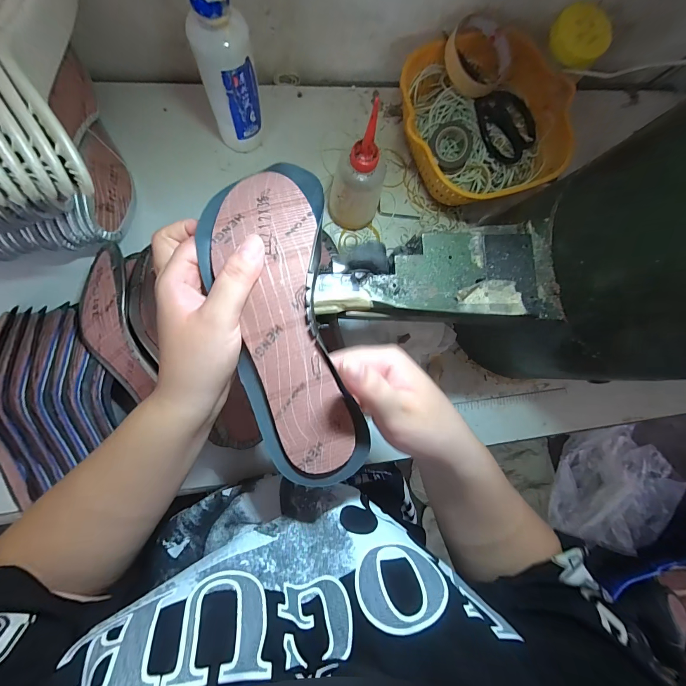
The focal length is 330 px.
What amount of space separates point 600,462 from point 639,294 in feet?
4.349

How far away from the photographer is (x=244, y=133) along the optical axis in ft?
1.306

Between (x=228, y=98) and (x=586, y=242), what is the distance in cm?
36.8

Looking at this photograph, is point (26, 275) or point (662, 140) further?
point (26, 275)

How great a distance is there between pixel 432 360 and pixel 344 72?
0.408 m

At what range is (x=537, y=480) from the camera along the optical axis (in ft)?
4.015

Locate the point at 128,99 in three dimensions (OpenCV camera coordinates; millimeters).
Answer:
(-266, -301, 404)

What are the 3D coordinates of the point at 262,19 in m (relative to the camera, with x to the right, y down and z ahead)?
(-0.089, -0.361, 0.364)

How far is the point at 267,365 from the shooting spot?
9.12 inches

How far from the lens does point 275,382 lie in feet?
0.764

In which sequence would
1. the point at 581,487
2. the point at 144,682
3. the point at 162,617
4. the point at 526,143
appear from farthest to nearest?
the point at 581,487 → the point at 526,143 → the point at 162,617 → the point at 144,682

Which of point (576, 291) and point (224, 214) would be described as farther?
point (576, 291)

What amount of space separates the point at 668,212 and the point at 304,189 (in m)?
0.233

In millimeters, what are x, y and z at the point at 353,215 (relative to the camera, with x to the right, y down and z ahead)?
(13, -162, 413)

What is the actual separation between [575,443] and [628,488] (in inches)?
9.17

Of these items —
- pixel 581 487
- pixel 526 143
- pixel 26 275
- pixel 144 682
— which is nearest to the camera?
pixel 144 682

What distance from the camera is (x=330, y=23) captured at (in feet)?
1.260

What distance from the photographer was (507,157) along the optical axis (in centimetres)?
43.2

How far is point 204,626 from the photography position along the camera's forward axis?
18.1 cm

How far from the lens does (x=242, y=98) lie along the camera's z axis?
347 mm

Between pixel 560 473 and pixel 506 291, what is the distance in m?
1.261

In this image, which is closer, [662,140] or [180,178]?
[662,140]

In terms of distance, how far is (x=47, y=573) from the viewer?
22.8cm
